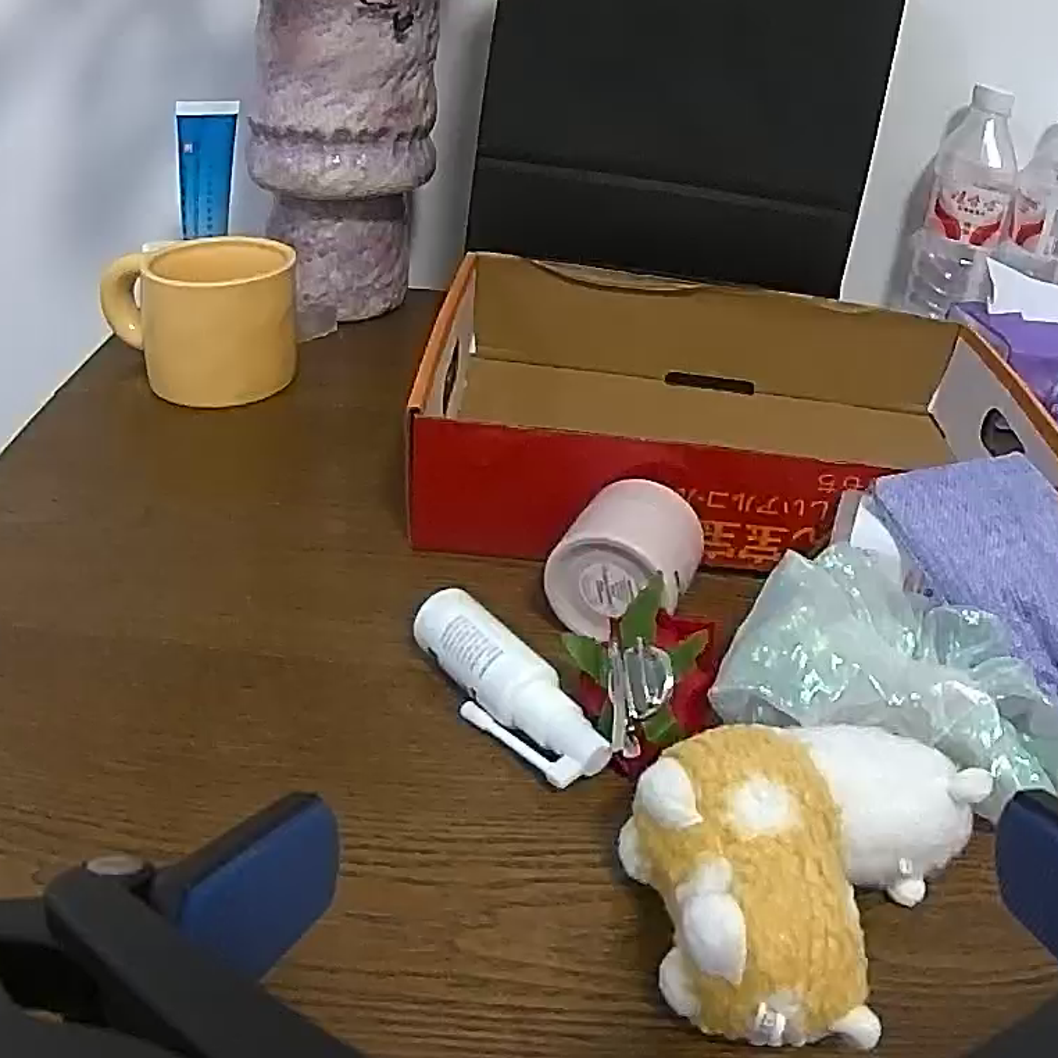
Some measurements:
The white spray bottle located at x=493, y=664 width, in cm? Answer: about 3.3 cm
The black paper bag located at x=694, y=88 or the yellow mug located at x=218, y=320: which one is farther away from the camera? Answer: the black paper bag
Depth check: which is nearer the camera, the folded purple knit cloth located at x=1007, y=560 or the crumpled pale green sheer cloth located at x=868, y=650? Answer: the crumpled pale green sheer cloth
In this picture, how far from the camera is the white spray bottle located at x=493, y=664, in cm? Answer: about 37.9 cm
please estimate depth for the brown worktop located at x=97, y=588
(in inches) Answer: about 16.1 in
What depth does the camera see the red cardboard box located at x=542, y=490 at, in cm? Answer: about 46.1 cm
